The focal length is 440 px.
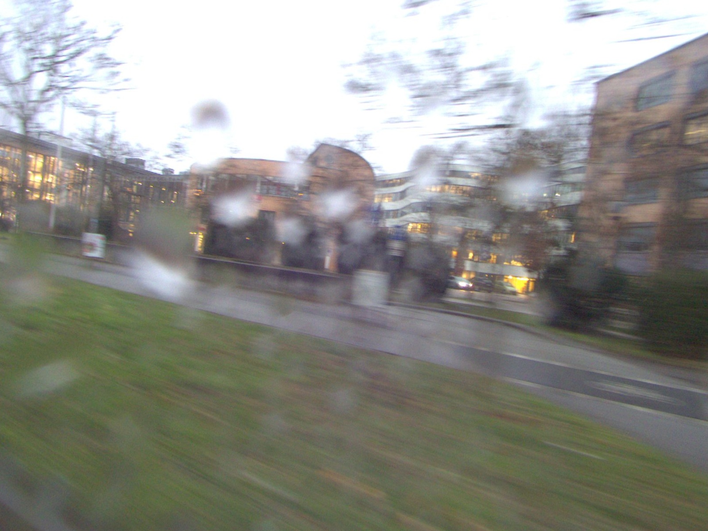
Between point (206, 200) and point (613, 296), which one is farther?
point (206, 200)

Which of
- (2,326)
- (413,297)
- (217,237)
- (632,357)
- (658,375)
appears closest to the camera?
(2,326)

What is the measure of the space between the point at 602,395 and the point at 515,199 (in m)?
3.20

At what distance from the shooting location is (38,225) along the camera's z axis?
36585 mm

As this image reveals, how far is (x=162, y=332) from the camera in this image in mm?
6698

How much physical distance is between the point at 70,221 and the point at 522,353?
34947 millimetres

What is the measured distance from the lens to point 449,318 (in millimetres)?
13521

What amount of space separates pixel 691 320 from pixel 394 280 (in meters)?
11.9

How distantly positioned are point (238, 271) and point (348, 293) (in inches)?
188

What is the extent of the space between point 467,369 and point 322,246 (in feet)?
49.9

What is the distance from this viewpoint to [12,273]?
1081cm

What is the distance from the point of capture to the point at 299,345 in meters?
6.82

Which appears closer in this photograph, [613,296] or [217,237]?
[613,296]

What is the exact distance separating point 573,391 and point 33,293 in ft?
33.4

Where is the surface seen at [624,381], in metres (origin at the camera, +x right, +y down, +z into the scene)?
(4.57, 1.89, 7.43)

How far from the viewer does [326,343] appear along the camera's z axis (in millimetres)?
7455

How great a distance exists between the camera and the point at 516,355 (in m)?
8.69

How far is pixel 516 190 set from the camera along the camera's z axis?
17.4 feet

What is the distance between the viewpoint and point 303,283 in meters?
14.5

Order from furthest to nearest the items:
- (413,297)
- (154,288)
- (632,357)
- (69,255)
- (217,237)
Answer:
1. (217,237)
2. (69,255)
3. (413,297)
4. (154,288)
5. (632,357)

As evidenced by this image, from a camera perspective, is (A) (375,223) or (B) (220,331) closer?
(B) (220,331)

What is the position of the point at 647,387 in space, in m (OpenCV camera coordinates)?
(4.79, 1.93, 7.19)

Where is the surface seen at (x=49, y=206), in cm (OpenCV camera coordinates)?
(-2606, -481, 3694)
